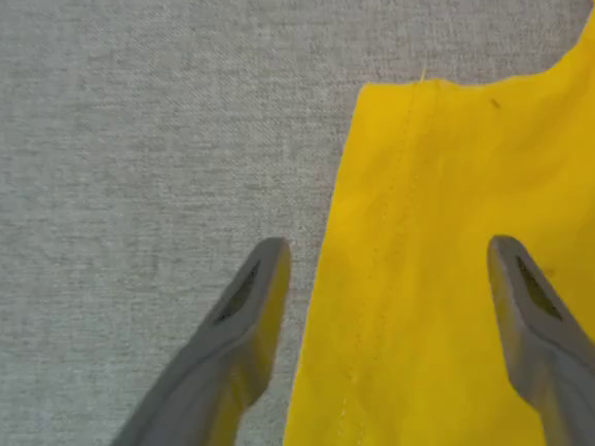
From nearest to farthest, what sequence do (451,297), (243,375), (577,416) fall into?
(577,416) < (243,375) < (451,297)

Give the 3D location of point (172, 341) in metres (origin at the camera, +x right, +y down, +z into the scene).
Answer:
(-0.030, 0.029, 0.137)

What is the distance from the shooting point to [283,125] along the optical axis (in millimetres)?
137

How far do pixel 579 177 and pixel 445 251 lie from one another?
0.04 meters

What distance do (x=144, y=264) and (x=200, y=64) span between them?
0.180 feet

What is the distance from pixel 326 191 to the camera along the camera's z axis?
5.25 inches

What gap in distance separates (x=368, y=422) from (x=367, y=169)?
60 millimetres

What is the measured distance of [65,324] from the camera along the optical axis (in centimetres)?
14.2

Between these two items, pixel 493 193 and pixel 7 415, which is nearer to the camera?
pixel 493 193

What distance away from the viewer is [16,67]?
0.503ft

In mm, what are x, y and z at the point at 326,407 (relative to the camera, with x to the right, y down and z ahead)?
(7, 43, 123)

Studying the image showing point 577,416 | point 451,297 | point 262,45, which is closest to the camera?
point 577,416

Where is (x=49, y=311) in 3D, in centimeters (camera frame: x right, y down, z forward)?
(-6.0, 2.2, 14.3)

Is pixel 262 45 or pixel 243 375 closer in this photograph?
pixel 243 375

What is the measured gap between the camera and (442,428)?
11.7 centimetres

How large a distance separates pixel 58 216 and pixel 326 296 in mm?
72

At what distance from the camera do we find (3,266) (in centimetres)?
14.6

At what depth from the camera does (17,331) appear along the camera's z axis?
0.473 ft

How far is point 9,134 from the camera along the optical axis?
150 mm

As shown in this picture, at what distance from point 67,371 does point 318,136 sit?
85mm

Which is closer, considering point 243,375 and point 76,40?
point 243,375

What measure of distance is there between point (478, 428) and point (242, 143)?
9.1 centimetres

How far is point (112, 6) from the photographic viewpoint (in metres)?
0.15
